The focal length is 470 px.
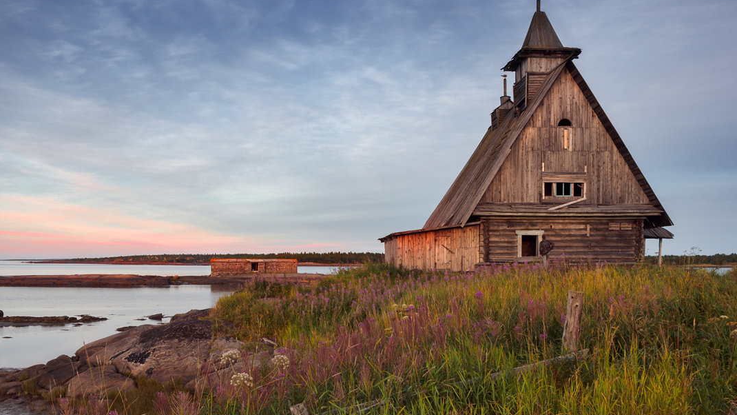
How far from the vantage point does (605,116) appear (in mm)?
19660

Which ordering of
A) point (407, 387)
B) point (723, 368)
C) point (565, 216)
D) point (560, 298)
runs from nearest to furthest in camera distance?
1. point (407, 387)
2. point (723, 368)
3. point (560, 298)
4. point (565, 216)

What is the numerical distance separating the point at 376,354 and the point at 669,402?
106 inches

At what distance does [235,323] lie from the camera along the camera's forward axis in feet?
40.4

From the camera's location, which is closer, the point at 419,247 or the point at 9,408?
the point at 9,408

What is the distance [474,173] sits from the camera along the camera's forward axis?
23.1m

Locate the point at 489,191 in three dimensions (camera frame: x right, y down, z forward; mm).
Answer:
(4840, -615, 18975)

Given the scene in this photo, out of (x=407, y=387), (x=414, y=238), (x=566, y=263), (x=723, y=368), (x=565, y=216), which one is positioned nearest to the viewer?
(x=407, y=387)

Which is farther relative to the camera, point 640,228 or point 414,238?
point 414,238

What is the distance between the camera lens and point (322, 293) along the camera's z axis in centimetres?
1442

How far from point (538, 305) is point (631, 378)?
6.74 feet

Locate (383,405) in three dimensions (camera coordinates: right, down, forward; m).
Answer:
(0.12, 1.63, 3.89)

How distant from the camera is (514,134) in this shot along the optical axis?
1923 cm

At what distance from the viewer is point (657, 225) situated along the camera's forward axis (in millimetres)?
21586

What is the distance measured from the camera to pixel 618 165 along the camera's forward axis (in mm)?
19886

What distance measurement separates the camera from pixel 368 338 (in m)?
5.48

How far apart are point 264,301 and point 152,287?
121ft

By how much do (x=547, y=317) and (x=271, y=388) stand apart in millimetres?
3990

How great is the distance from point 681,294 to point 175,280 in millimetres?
50598

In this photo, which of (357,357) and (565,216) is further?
(565,216)

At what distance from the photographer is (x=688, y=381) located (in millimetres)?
4593

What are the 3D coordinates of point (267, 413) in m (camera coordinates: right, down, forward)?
(-0.83, 1.70, 3.90)

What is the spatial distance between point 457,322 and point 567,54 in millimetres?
21514
